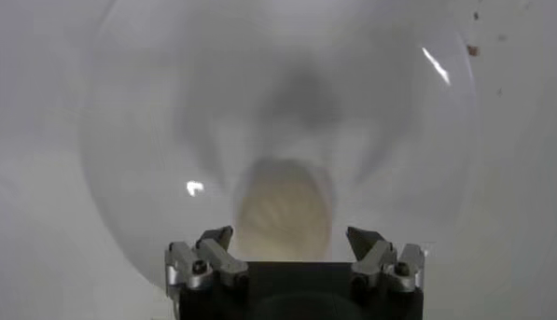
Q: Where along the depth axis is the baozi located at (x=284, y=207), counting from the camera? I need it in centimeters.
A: 26.4
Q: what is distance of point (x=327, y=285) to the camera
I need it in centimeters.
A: 14.6
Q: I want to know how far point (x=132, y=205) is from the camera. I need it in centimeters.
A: 23.9
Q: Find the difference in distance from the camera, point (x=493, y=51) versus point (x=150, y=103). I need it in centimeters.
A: 3.7
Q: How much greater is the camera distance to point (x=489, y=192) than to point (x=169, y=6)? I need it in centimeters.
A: 6.8
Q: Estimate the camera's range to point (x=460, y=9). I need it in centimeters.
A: 26.4
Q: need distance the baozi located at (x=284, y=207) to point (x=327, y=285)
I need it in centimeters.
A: 12.1
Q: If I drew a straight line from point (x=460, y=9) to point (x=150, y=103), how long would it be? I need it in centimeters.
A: 27.3
